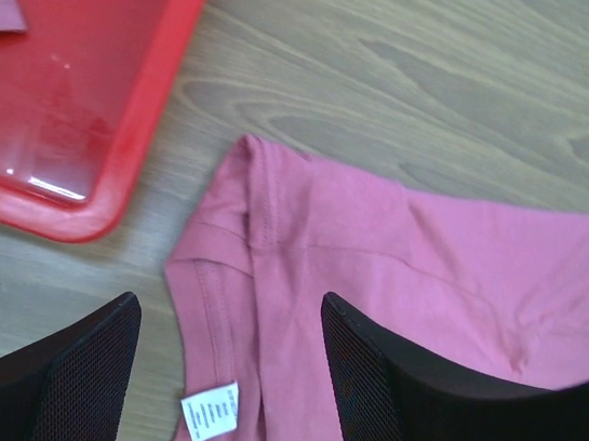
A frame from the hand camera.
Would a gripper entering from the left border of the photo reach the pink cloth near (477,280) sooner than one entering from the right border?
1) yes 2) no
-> 2
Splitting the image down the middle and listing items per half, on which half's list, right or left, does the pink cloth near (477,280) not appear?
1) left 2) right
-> 1
